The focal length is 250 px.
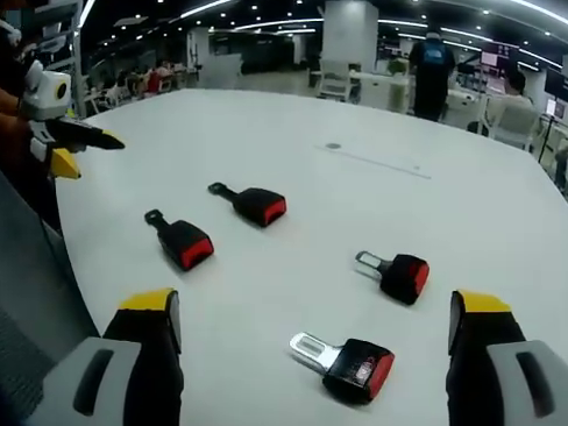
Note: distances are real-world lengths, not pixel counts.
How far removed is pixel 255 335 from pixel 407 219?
0.918 ft

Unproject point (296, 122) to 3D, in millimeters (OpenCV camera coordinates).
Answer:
(39, -309, 803)

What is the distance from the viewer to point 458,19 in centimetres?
307.0

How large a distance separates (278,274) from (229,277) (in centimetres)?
5.7

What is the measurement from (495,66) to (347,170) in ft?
11.470

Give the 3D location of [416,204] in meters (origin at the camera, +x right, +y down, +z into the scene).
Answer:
(0.228, -0.011, 0.383)

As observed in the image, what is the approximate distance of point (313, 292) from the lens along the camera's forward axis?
0.257 meters

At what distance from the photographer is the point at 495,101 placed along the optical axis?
1.520m

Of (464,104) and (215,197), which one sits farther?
(464,104)

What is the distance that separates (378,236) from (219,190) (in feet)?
0.920

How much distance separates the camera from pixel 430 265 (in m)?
0.269

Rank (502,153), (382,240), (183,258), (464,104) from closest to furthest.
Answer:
(183,258), (382,240), (502,153), (464,104)

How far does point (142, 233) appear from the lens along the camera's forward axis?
34.2 cm

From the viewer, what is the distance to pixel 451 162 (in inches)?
20.65

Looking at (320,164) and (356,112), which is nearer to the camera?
(320,164)

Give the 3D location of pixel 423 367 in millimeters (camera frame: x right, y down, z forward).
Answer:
(122, 148, 167)

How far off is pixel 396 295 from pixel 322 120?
0.732 m

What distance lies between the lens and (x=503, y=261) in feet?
0.811

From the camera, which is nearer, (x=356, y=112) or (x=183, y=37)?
(x=356, y=112)

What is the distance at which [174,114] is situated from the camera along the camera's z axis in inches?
41.48

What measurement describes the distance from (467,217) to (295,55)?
6404 mm

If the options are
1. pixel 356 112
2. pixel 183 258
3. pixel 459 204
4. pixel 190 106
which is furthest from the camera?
pixel 190 106

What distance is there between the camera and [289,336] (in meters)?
0.214
